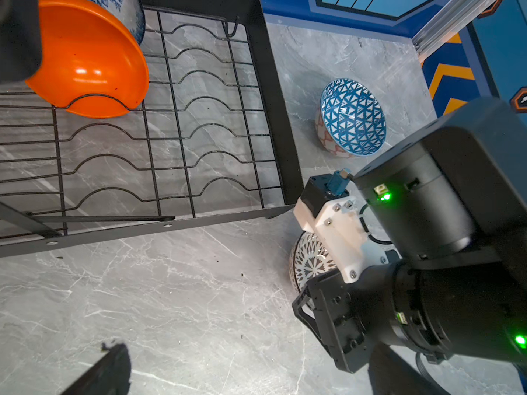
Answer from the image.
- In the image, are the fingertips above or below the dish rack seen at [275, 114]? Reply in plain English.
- In the image, the fingertips are below the dish rack seen at [275, 114].
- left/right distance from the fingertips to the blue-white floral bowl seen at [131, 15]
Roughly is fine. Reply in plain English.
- Lining my fingers up with the blue-white floral bowl seen at [131, 15] takes a sideways move of 130 mm left.
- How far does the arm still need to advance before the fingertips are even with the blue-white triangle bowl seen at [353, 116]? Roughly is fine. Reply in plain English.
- The remaining forward travel before the fingers are even with the blue-white triangle bowl seen at [353, 116] is 373 mm.
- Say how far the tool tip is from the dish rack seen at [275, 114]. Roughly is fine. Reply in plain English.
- The straight-line distance between the gripper tips and the dish rack seen at [275, 114] is 297 mm.
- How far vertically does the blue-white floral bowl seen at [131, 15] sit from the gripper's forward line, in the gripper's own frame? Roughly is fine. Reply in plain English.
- In gripper coordinates, the vertical delta from the gripper's pointing axis to the blue-white floral bowl seen at [131, 15] is 152 mm up.
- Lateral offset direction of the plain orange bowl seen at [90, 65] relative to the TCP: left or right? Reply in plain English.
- The side of the gripper that the plain orange bowl seen at [90, 65] is on is the left.
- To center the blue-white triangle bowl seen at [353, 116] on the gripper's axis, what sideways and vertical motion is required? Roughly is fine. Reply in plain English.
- In the gripper's own frame, pointing the fingers straight at the blue-white triangle bowl seen at [353, 116] calls for a shift of 174 mm right and 43 mm up.
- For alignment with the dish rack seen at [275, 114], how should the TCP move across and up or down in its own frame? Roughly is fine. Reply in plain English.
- The in-plane displacement from the gripper axis to the dish rack seen at [275, 114] amounts to 36 mm right and 54 mm up.
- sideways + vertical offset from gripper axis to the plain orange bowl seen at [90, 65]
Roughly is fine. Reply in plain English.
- To line the gripper up with the plain orange bowl seen at [90, 65] in its own frame, it should move 166 mm left and 105 mm up.
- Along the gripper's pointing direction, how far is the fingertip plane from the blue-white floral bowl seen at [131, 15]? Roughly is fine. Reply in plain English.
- Ignoring sideways offset, the blue-white floral bowl seen at [131, 15] is ahead of the fingertips along the gripper's pointing direction by 280 mm.
